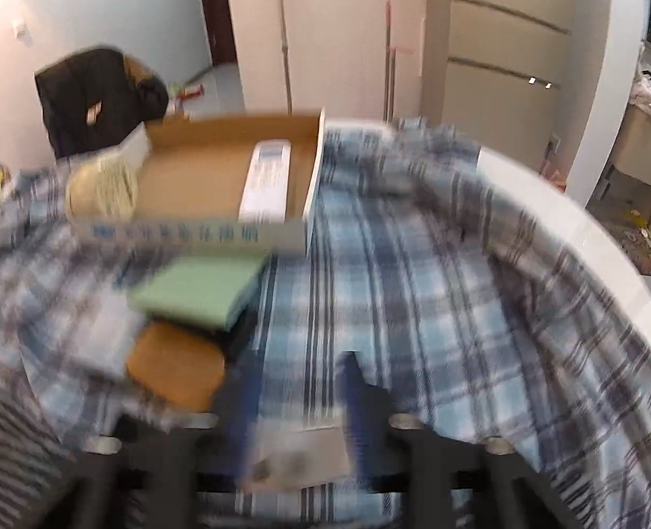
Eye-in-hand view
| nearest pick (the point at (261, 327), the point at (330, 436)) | The point at (330, 436). |
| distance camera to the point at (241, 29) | 1257 mm. |
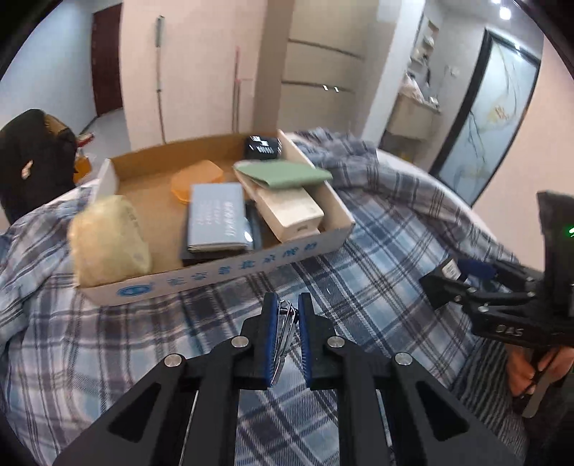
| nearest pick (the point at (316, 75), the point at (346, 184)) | The point at (346, 184). |
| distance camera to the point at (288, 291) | 180 mm. |
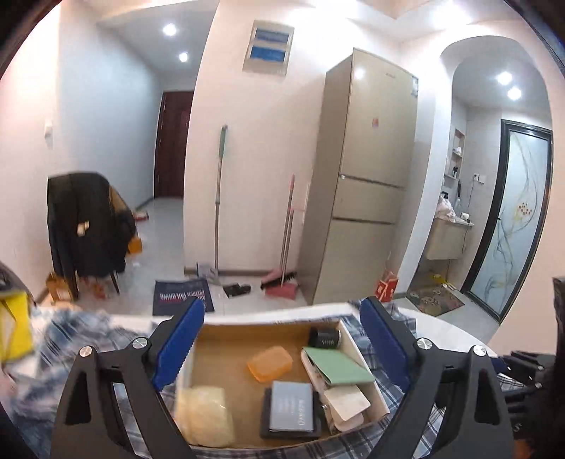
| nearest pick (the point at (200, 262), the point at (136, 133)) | The point at (200, 262). |
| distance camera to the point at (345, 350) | 291 mm. |
